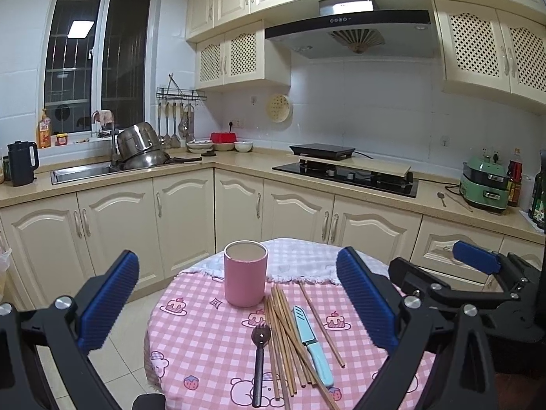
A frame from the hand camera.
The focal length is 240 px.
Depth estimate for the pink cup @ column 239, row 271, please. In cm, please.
About 40.2 centimetres.
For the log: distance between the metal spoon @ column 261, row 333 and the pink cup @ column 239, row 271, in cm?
Best guess: 11.7 centimetres.
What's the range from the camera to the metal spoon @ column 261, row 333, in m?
About 0.347 metres.
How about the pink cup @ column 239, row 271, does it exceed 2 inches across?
yes
